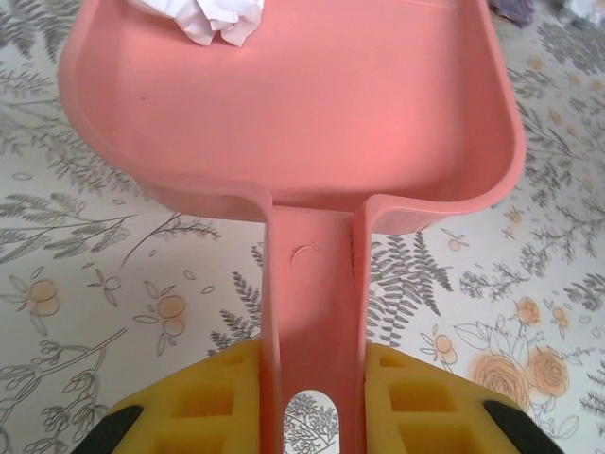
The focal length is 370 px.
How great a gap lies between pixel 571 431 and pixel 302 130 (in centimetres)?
24.3

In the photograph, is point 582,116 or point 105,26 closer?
point 105,26

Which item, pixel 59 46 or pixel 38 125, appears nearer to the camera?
pixel 38 125

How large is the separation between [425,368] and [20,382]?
172 mm

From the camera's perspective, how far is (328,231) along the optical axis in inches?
3.71

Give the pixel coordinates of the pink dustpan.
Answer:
[302, 113]

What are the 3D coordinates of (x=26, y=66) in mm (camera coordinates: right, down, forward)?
(-159, -92, 208)

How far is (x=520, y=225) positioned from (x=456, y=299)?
0.088 m

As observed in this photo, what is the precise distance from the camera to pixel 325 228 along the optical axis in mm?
94

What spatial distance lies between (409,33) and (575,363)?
234 mm

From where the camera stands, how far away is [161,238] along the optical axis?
0.195 meters

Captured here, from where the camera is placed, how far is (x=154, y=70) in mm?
127

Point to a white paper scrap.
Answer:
[213, 17]

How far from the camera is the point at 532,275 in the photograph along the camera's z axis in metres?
0.257

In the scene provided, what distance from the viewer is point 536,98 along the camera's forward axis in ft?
1.095

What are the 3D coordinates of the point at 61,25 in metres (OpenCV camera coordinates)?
(-0.150, -0.124, 0.224)

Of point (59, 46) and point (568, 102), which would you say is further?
point (568, 102)

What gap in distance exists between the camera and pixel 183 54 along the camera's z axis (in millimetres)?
131

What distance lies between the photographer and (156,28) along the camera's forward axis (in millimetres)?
131
